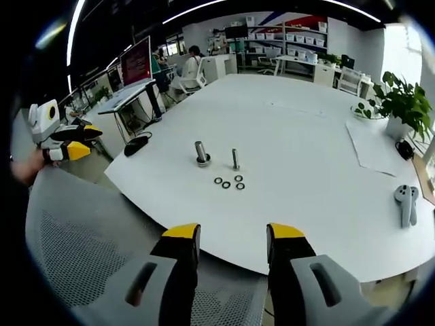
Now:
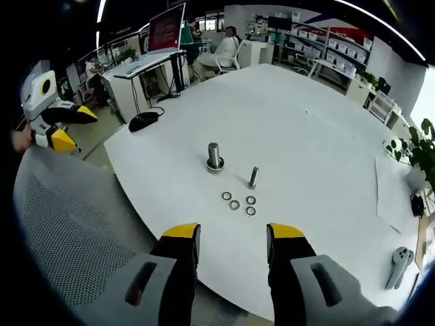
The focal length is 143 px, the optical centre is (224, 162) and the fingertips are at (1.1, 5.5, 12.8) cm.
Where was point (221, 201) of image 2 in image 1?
[214, 185]
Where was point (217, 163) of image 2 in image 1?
[204, 157]
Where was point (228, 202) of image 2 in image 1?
[220, 184]
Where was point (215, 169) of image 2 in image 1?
[204, 163]
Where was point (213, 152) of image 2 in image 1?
[199, 148]
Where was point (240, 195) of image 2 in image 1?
[229, 177]
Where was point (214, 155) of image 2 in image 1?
[200, 150]
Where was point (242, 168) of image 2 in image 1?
[226, 156]
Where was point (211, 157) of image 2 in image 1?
[199, 153]
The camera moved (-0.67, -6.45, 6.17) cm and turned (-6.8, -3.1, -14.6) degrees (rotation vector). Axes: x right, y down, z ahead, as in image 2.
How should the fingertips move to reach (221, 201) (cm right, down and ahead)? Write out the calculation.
Match in image 1: (214, 185)
Lens distortion: small
Corrected for the turn = (214, 185) rotated by (6.8, 3.1, 14.6) degrees = (218, 166)
Disparity in y = 166 − 201 = -35 px
Pixels from centre = 166 − 162 = 4 px
Depth = (focal length × move down − pixels from centre × move ahead) ÷ disparity = (143 × (-6.45) − 4 × 6.17) ÷ (-35) = (-922.35 − 24.68) ÷ (-35) = -947.03 ÷ (-35) = 27.1 cm
Right of the camera ≈ -0.7 cm
Down from the camera ≈ 7.6 cm
From the fingertips = (right, down, depth) − fingertips = (-0.7, 7.6, 27.1) − (1.1, 5.5, 12.8) = (-1.8, 2.1, 14.3) cm
Would closing now pinch that exact spot? no
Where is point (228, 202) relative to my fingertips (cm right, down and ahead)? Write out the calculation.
Match in image 1: (220, 184)
Lens distortion: small
Corrected for the turn = (220, 184) rotated by (6.8, 3.1, 14.6) degrees = (224, 166)
Disparity in y = 166 − 202 = -36 px
Pixels from centre = 166 − 162 = 4 px
Depth = (focal length × move down − pixels from centre × move ahead) ÷ disparity = (143 × (-6.45) − 4 × 6.17) ÷ (-36) = (-922.35 − 24.68) ÷ (-36) = -947.03 ÷ (-36) = 26.3 cm
Right of the camera ≈ 0.6 cm
Down from the camera ≈ 7.7 cm
From the fingertips = (right, down, depth) − fingertips = (0.6, 7.7, 26.3) − (1.1, 5.5, 12.8) = (-0.5, 2.2, 13.5) cm
Would closing now pinch that exact spot? no
